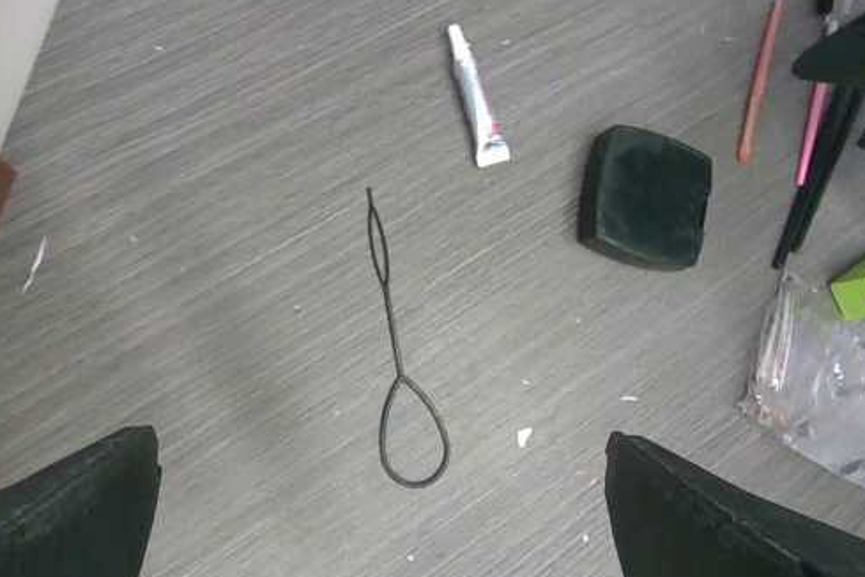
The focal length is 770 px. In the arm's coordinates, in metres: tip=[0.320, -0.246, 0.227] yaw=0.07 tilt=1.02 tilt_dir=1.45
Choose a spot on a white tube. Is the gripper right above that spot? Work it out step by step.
White tube: pixel (489, 140)
Going straight down, the gripper lands at: (252, 444)
Offset right in the picture ≈ 0.113 m
Offset up in the picture ≈ 0.150 m
Picture right, in the arm's axes = (cos(yaw), sin(yaw)) = (cos(0.07), sin(0.07)) = (0.998, 0.070)
Picture up, in the arm's axes = (-sin(yaw), cos(yaw)) = (-0.070, 0.998)
Move = offset right × picture right + offset up × picture up = 0.113 × (0.998, 0.070) + 0.150 × (-0.070, 0.998) = (0.102, 0.158) m
Goal = tip + move = (0.320, -0.246) + (0.102, 0.158) = (0.422, -0.088) m
Distance to move = √(0.102² + 0.158²) = 0.188 m
Lined up (within 0.02 m)? 0.188 ≥ 0.02, so no
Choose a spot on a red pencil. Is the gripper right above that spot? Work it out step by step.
Red pencil: pixel (770, 38)
Going straight down, the gripper lands at: (252, 444)
Offset right in the picture ≈ 0.294 m
Offset up in the picture ≈ 0.234 m
Picture right, in the arm's axes = (cos(yaw), sin(yaw)) = (cos(0.07), sin(0.07)) = (0.998, 0.070)
Picture up, in the arm's axes = (-sin(yaw), cos(yaw)) = (-0.070, 0.998)
Move = offset right × picture right + offset up × picture up = 0.294 × (0.998, 0.070) + 0.234 × (-0.070, 0.998) = (0.277, 0.254) m
Goal = tip + move = (0.320, -0.246) + (0.277, 0.254) = (0.597, 0.008) m
Distance to move = √(0.277² + 0.254²) = 0.376 m
Lined up (within 0.02 m)? 0.376 ≥ 0.02, so no
